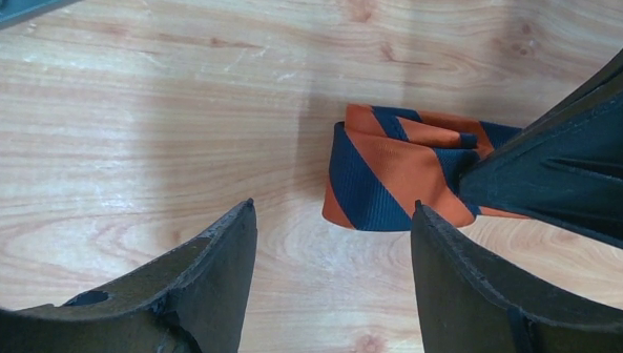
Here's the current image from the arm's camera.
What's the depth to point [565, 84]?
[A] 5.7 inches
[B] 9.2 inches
B
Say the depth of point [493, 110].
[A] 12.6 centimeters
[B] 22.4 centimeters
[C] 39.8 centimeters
B
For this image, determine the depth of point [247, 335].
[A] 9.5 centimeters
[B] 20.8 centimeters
B
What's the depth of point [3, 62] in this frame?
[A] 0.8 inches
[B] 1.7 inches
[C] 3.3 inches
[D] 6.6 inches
D
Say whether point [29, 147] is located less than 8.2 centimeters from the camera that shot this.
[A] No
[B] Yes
A
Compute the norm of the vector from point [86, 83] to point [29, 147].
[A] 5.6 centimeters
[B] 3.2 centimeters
B
